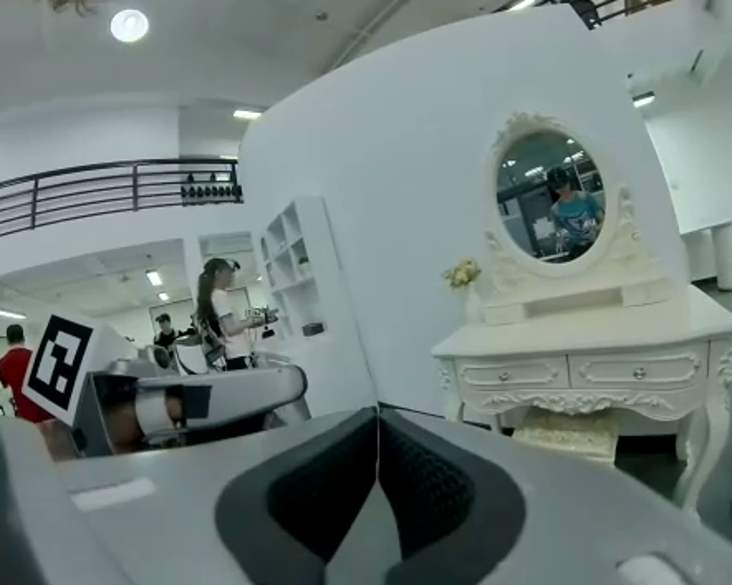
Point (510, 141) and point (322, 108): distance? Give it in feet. Straight-line distance, point (510, 141) to point (322, 108): 5.1 feet.
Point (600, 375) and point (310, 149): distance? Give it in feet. Straight-line distance, point (600, 375) to point (310, 149): 7.6 feet.
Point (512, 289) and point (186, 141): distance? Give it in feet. Straight-line distance, point (512, 289) to point (186, 141): 17.1 feet.
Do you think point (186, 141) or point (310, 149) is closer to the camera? Point (186, 141) and point (310, 149) differ in depth, and the closer of them is point (310, 149).
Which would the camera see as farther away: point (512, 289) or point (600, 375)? As for point (512, 289) and point (600, 375), the farther away is point (512, 289).
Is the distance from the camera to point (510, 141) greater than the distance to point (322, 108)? No
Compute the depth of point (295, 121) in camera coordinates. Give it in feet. The depth of point (295, 121) is 6.7 feet.
